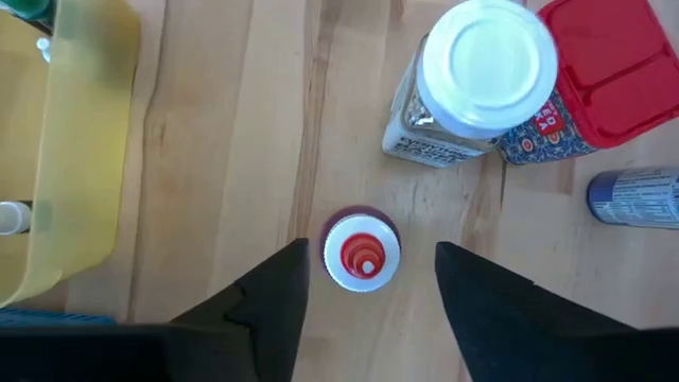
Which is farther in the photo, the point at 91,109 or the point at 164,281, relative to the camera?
the point at 164,281

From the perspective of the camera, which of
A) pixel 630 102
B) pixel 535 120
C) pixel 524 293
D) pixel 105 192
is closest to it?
pixel 524 293

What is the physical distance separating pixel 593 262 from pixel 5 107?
1.270 feet

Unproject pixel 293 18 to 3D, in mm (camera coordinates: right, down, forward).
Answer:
(-32, -114, 220)

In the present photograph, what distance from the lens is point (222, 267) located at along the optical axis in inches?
8.48

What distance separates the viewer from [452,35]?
0.364ft

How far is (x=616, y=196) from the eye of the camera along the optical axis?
0.193 m

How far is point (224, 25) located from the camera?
22.0 centimetres

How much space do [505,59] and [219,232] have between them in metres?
0.181

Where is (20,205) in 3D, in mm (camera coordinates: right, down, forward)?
(-176, 6, 185)

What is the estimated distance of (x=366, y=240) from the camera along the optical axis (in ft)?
0.385

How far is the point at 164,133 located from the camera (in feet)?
0.714

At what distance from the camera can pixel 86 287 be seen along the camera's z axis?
0.214 meters

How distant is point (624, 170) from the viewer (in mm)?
200

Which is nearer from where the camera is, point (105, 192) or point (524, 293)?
point (524, 293)

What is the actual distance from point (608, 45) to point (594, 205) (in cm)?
11.1

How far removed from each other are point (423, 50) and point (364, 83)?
111 mm
